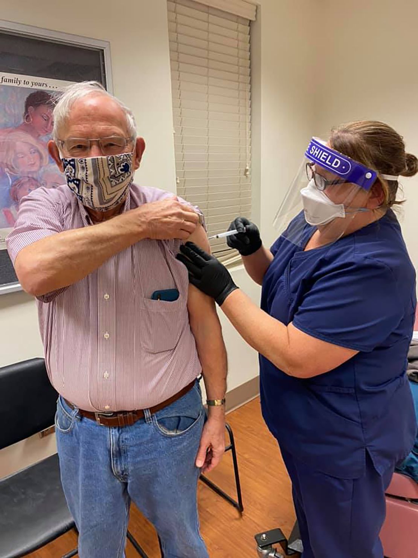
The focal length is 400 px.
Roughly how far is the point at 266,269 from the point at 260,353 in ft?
1.51

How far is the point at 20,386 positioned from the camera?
1554 millimetres

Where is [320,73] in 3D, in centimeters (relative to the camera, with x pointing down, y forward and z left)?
(-156, 304, -85)

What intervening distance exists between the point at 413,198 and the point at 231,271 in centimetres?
140

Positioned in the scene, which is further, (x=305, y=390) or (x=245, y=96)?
(x=245, y=96)

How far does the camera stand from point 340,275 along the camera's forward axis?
1.05 m

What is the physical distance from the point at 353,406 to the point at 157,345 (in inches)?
23.2

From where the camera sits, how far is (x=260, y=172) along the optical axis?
108 inches

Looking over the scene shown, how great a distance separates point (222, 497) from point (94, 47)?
2189 mm

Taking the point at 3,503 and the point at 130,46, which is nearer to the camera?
the point at 3,503

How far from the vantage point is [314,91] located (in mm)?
3074

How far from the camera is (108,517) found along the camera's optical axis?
104cm

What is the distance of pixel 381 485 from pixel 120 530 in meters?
0.77

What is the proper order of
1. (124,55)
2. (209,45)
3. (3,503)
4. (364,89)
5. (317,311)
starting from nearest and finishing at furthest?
1. (317,311)
2. (3,503)
3. (124,55)
4. (209,45)
5. (364,89)

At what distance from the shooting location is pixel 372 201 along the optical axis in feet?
3.59

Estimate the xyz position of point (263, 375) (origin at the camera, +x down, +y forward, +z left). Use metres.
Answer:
(0.33, 1.36, -0.19)

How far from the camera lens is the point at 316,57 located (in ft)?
9.89

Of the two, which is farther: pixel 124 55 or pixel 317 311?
pixel 124 55

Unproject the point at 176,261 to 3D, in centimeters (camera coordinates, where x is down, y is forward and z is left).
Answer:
(-5, 105, 8)

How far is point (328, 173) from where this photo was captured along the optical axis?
111 cm

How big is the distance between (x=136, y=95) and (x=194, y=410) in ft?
5.02

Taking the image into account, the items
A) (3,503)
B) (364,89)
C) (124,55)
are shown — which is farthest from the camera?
(364,89)

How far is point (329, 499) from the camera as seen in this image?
3.95 ft
